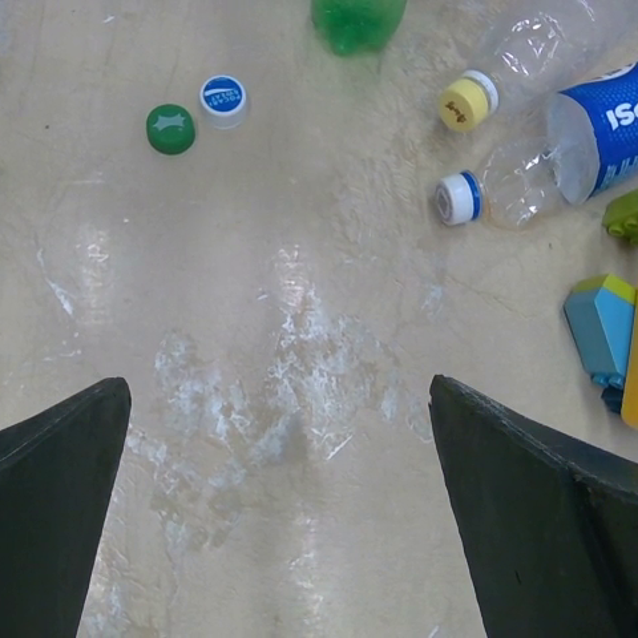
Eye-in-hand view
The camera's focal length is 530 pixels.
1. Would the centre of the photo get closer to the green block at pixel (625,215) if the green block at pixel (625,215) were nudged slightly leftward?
yes
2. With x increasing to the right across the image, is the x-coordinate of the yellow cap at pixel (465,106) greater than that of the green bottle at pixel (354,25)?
yes
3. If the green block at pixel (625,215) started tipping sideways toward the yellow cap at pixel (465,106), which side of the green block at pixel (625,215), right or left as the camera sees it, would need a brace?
left
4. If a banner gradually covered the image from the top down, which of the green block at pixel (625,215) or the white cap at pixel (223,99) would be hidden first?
the white cap
